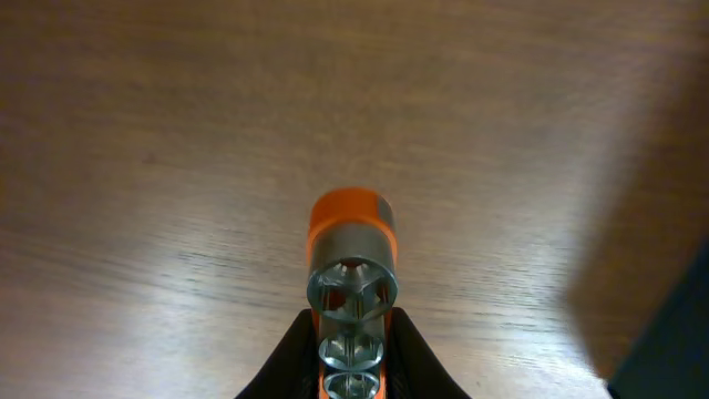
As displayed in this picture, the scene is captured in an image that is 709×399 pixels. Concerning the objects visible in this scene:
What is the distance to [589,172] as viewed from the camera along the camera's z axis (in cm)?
19.4

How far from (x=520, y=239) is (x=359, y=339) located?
166 mm

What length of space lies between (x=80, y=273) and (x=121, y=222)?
0.06 m

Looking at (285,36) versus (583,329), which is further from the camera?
(583,329)

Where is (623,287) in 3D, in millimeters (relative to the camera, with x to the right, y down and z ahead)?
(164, 54, 218)

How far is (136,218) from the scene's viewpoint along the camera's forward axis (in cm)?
22.3

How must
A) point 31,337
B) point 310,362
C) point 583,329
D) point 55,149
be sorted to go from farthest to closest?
point 31,337 → point 583,329 → point 55,149 → point 310,362

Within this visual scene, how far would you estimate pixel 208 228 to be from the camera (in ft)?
0.73

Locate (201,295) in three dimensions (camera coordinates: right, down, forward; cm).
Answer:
(-10.4, 6.4, 24.1)

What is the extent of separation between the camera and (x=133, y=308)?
250mm

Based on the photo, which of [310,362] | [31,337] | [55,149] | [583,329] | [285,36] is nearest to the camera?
[310,362]

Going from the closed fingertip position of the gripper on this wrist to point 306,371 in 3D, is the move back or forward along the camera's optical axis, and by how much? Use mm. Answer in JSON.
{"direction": "back", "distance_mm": 25}

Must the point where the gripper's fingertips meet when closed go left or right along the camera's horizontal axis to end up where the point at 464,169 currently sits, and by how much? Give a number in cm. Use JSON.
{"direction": "right", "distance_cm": 6.1}

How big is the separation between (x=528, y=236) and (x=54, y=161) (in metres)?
0.28

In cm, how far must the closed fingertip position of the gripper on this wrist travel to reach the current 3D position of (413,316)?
15.2

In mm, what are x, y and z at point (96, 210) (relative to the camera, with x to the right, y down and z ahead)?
(-161, 6, 222)

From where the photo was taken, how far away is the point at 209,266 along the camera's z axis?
0.23m

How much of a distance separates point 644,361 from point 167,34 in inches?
13.22

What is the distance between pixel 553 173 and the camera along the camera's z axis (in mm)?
195

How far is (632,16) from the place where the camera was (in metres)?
0.17

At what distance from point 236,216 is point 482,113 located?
15.2cm

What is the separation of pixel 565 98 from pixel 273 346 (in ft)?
0.78

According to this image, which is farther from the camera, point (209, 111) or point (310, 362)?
point (209, 111)

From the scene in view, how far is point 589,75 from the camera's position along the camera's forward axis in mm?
176

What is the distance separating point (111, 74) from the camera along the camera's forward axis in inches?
7.53

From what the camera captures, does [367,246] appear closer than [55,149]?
Yes

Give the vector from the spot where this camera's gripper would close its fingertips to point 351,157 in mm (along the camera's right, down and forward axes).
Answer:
(-1, -57, 104)
